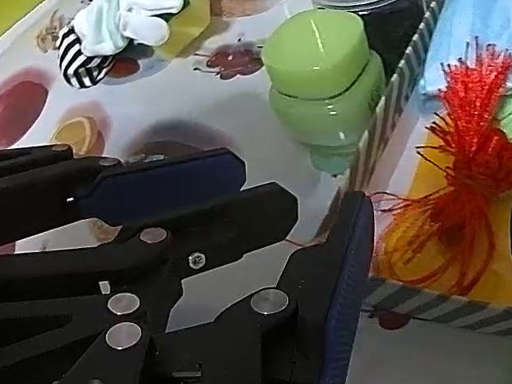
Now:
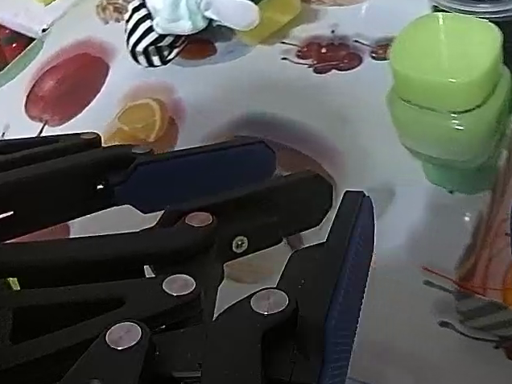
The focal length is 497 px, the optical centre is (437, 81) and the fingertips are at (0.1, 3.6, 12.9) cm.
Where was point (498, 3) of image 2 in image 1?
out of view
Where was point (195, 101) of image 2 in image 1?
[120, 116]
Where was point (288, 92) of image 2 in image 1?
[199, 98]
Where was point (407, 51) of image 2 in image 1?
[278, 48]
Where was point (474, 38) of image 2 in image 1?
[336, 28]
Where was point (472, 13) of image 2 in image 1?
[347, 7]
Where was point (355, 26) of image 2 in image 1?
[259, 32]
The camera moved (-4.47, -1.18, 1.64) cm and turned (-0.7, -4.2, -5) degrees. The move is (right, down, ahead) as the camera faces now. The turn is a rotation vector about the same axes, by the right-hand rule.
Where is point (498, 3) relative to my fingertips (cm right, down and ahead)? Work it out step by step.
Match in image 1: out of view, so can't triangulate
Estimated depth ≈ 25.0 cm
Right of the camera = (x − centre x) × depth / focal length = (498 − 437) × 25.0 / 497 = 3.1 cm
Down from the camera = (y − centre y) × depth / focal length = (3 − 81) × 25.0 / 497 = -3.9 cm
Offset = (right, down, depth) − fingertips = (3.1, -3.9, 25.0) − (0.1, 3.6, 12.9) = (3.0, -7.5, 12.1) cm
Between the fingers? no
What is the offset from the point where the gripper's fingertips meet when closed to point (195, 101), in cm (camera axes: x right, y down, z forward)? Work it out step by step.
Match in image 1: (120, 116)
Lens distortion: too large to triangulate
Estimated depth ≈ 29.8 cm
Right of the camera ≈ -15.8 cm
Down from the camera ≈ 1.3 cm
Offset = (right, down, depth) − fingertips = (-15.8, 1.3, 29.8) − (0.1, 3.6, 12.9) = (-15.9, -2.3, 16.9) cm
Between the fingers? no
